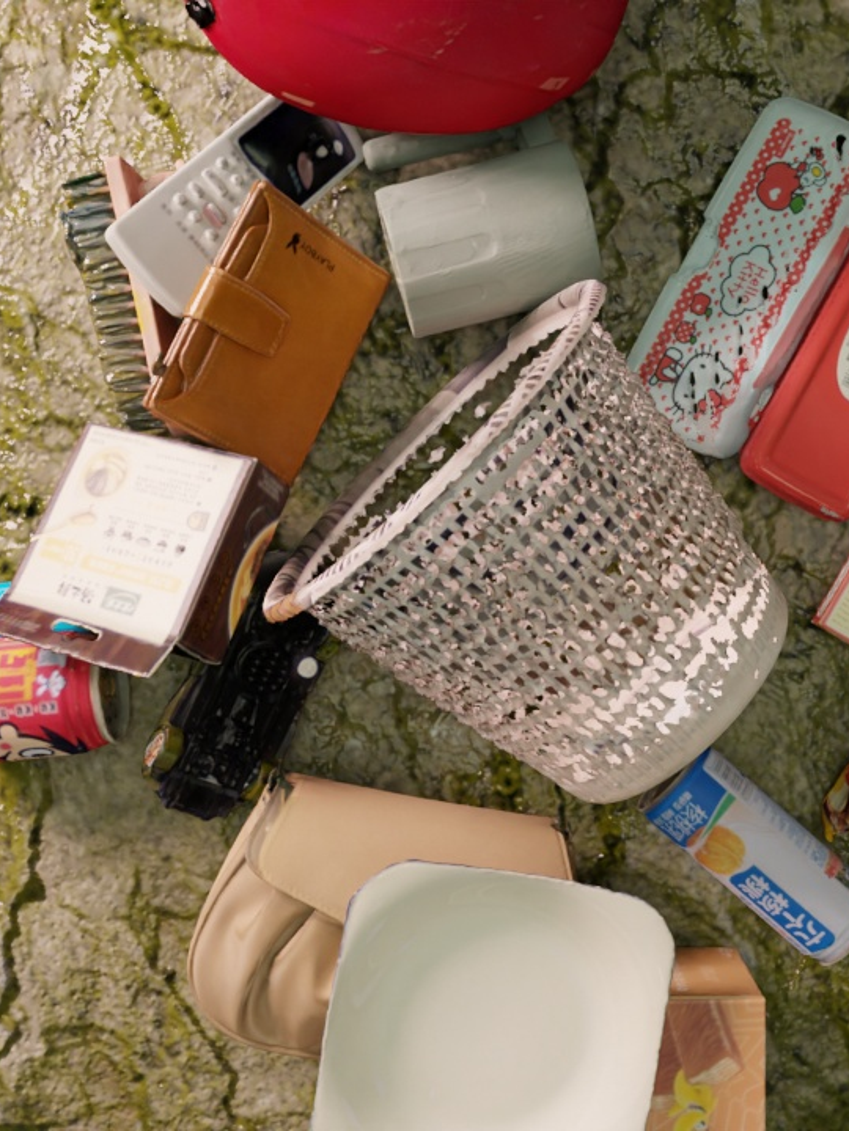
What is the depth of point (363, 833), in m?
0.711
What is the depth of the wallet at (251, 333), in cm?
75.1
